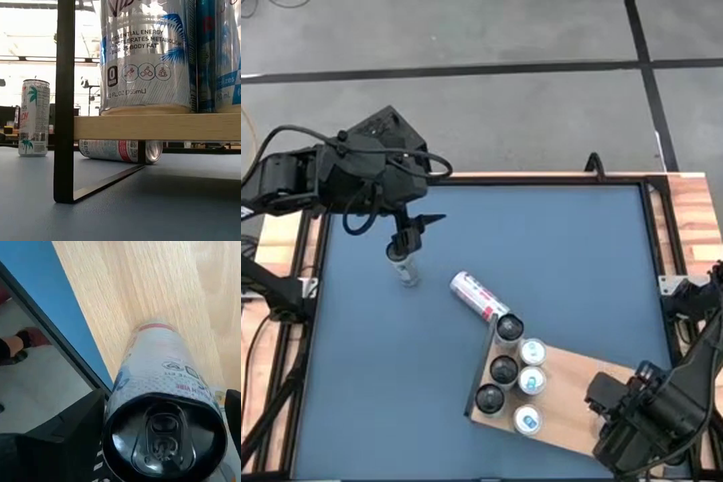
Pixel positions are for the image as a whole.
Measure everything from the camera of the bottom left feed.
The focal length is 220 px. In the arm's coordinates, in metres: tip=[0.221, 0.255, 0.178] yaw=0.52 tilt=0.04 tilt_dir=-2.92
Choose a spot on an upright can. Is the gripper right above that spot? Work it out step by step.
Upright can: at (162, 409)
Where the gripper would land: (168, 398)
Gap right in the image ≈ -0.004 m
Gap up in the image ≈ 0.008 m (measured in the arm's xy plane; from this camera angle, the point appears below the landing spot)
Image right, in the arm's axes = (cos(yaw), sin(yaw)) = (cos(0.52), sin(0.52)) = (0.868, 0.497)
Image up, in the arm's axes = (-sin(yaw), cos(yaw)) = (-0.497, 0.868)
Move = gap right * image right + gap up * image up = -0.004 * (0.868, 0.497) + 0.008 * (-0.497, 0.868) = (-0.007, 0.005) m
New position = tip + move = (0.221, 0.255) + (-0.007, 0.005) = (0.214, 0.260) m
Distance to move = sqrt((-0.007)^2 + 0.005^2) = 0.009 m
Lined up (within 0.02 m)? 0.009 < 0.02, so yes
